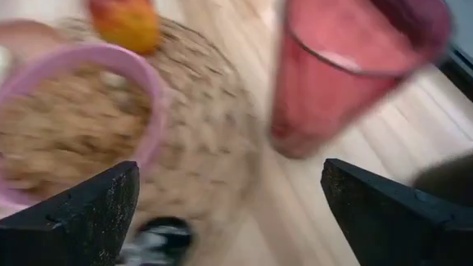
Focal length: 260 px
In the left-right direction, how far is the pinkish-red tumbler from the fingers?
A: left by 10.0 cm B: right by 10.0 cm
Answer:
B
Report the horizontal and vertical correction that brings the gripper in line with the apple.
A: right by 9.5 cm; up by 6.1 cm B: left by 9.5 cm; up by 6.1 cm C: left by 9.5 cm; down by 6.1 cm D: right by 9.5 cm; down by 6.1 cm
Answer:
B
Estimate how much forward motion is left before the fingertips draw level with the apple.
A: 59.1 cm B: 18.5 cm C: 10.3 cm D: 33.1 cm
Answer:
B
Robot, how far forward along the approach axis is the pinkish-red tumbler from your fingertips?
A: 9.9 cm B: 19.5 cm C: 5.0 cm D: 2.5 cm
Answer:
A
